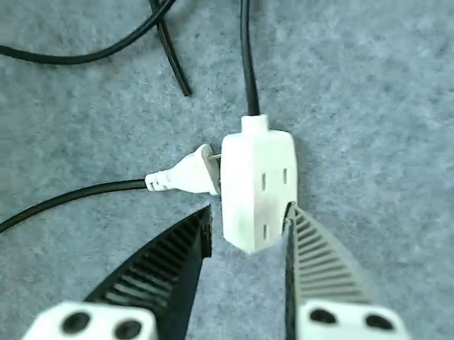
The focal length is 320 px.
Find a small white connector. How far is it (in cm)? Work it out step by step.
Location: (259, 175)
Endpoints: (221, 184), (296, 184)
Size in pixels = 296 - 221 = 75 px
Actual size ≈ 3.3 cm
Distance = focal length × actual size / size in pixels = 320 × 3.3 / 75 = 14.1 cm
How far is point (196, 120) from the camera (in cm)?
15.3
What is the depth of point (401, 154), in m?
0.136
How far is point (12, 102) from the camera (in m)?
0.177
